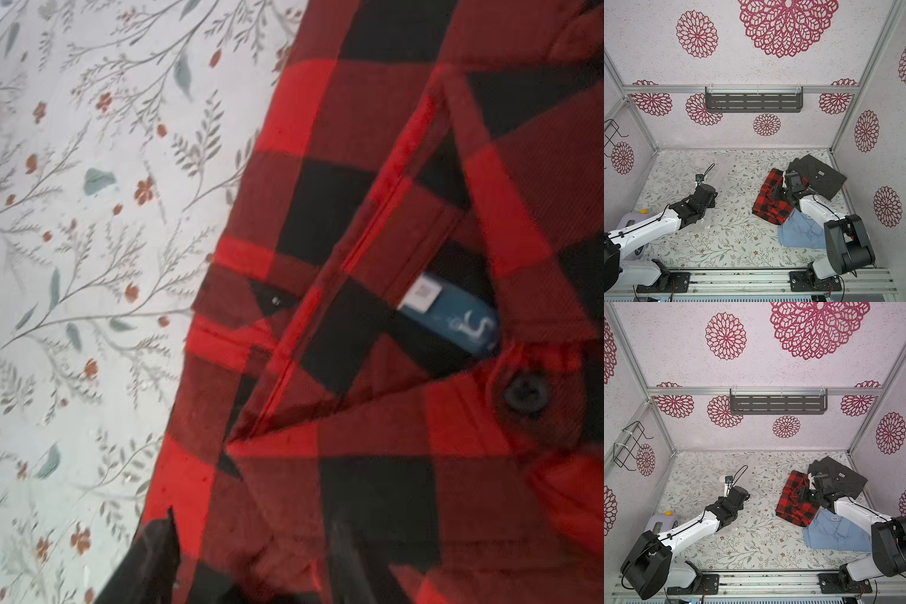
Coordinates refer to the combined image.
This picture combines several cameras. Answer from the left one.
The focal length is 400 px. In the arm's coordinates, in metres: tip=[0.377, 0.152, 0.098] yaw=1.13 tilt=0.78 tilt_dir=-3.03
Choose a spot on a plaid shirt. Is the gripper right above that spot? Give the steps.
Plaid shirt: pixel (549, 219)
Going straight down, the gripper lands at: (325, 495)
Error right in the picture ≈ 0.075 m
Error up in the picture ≈ 0.085 m
Picture right, in the arm's axes = (cos(yaw), sin(yaw)) = (cos(1.13), sin(1.13)) = (0.427, 0.904)
Picture up, in the arm's axes = (-sin(yaw), cos(yaw)) = (-0.904, 0.427)
Move = error right * picture right + error up * picture up = 0.075 * (0.427, 0.904) + 0.085 * (-0.904, 0.427) = (-0.045, 0.104) m
Goal = tip + move = (0.377, 0.152) + (-0.045, 0.104) = (0.332, 0.256) m
Length of the move = sqrt((-0.045)^2 + 0.104^2) = 0.113 m
Lined up (within 0.02 m)? 0.113 >= 0.02, so no
